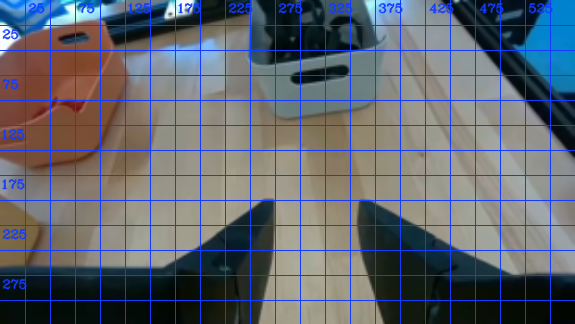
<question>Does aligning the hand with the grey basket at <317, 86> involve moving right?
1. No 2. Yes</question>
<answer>2</answer>
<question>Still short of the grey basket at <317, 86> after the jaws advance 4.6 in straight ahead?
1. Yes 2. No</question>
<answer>1</answer>
